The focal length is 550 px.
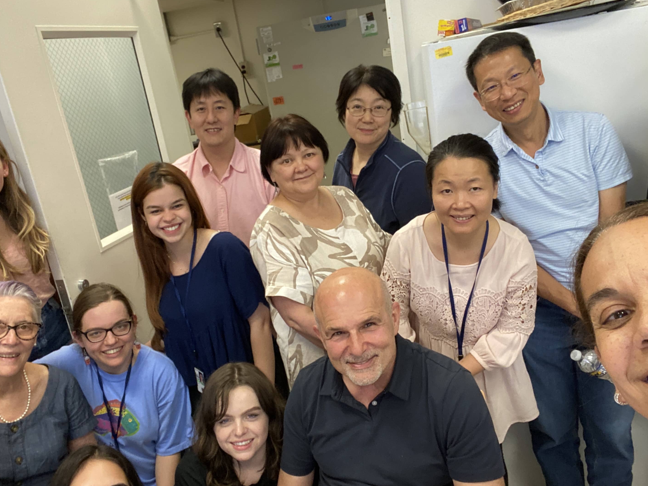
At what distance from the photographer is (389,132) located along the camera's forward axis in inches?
86.7

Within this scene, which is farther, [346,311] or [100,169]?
[100,169]

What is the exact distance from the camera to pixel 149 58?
2.83 meters

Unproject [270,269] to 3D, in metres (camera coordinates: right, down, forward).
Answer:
(-0.16, 0.08, 1.67)

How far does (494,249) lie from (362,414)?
2.03 ft

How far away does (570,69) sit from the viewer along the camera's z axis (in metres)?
1.95

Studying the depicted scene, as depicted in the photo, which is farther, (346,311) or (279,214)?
(279,214)

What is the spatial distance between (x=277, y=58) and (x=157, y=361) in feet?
12.8

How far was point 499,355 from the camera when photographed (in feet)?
5.17

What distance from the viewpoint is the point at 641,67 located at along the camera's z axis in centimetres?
190

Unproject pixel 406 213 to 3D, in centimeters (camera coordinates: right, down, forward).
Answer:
(30, -11, 201)

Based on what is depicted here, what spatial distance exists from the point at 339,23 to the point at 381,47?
16.3 inches

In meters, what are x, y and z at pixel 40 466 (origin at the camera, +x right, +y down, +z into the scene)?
(-0.80, 0.63, 1.52)

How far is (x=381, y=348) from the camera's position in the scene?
1292mm

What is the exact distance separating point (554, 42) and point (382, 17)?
308 cm

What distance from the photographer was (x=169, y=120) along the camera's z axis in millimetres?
2977

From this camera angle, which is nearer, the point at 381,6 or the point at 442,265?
the point at 442,265

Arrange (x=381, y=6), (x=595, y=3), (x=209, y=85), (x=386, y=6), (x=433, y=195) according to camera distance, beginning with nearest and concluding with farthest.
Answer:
1. (x=433, y=195)
2. (x=595, y=3)
3. (x=209, y=85)
4. (x=386, y=6)
5. (x=381, y=6)

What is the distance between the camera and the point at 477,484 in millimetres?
1243

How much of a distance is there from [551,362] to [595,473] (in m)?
0.41

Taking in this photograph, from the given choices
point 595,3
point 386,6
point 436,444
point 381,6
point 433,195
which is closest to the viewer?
point 436,444

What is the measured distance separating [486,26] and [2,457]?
2.13 metres

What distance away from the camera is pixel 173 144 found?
9.85 ft
